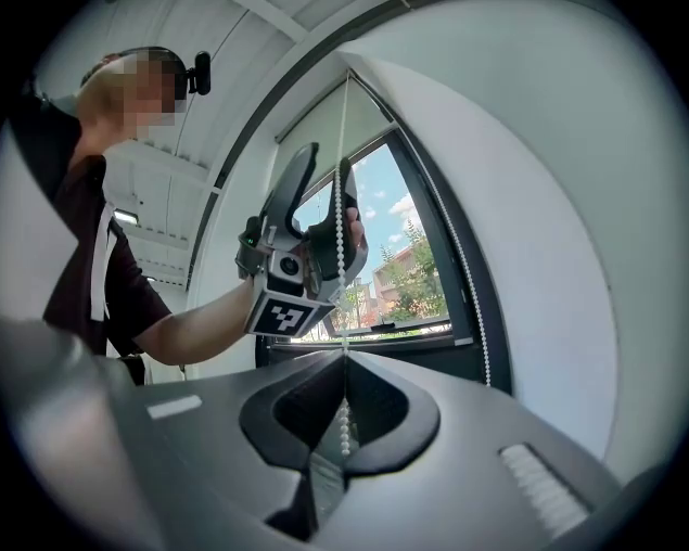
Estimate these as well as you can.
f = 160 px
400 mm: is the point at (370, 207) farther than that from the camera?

Yes.

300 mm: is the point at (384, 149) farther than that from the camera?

Yes.

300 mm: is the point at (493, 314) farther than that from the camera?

No.

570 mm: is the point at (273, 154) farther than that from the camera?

Yes.

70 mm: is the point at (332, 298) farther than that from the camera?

Yes.

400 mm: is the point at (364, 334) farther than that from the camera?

Yes.

